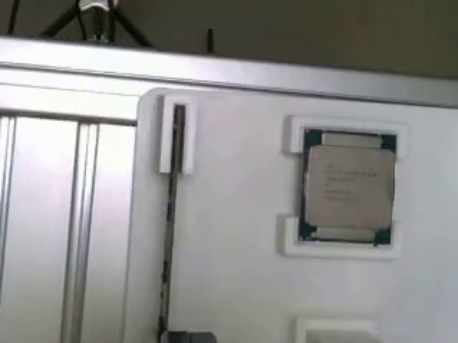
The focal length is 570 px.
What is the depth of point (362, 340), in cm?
25.4
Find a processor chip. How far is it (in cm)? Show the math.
Location: (348, 167)
Edge pixels: (344, 241), (351, 132)
Size in pixels = √((351 - 344)² + (241 - 132)²) = 109 px
Physical size ≈ 5.1 cm
Distance = focal length · physical size / size in pixels = 570 · 5.1 / 109 = 26.7 cm
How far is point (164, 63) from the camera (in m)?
0.277
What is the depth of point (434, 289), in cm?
27.7
